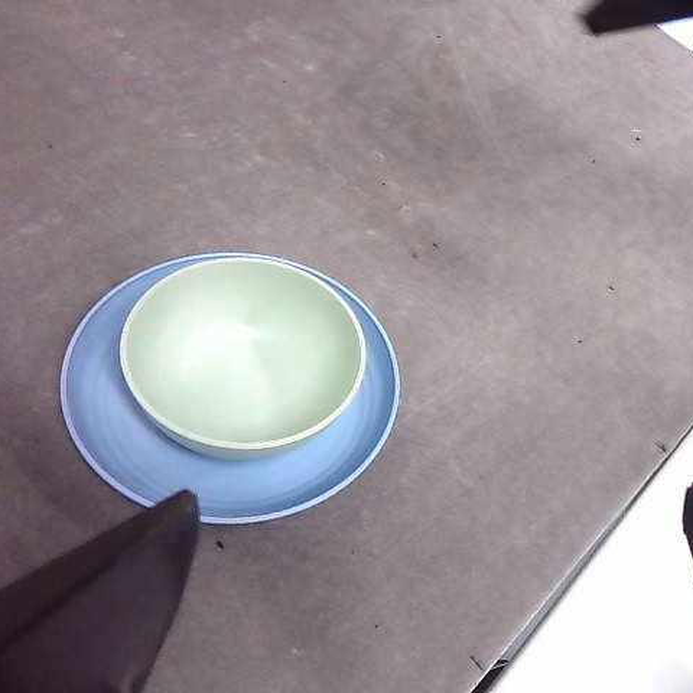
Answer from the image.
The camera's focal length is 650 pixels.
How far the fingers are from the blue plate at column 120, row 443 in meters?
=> 0.329 metres
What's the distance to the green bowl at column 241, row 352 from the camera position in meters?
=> 0.445 metres
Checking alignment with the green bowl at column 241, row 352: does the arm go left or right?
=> Left
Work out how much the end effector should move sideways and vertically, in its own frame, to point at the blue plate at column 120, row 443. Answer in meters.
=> Left: 0.192 metres and down: 0.119 metres
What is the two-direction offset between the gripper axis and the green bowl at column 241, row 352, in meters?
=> Left: 0.138 metres and down: 0.088 metres
